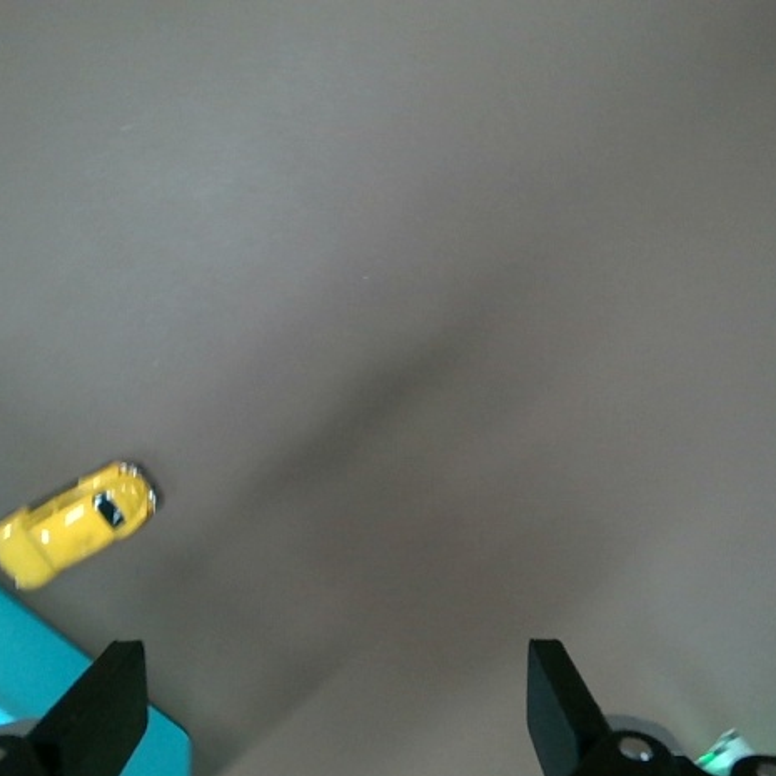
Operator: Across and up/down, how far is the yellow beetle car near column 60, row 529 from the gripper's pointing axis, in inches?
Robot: Move 7.5 in to the left and 1.4 in down.
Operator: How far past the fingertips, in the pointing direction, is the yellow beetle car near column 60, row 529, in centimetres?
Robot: Looks like 23.9 cm.
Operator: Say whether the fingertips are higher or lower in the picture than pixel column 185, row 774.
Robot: The fingertips are higher in the picture.
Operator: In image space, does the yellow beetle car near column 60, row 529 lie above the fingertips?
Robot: Yes.
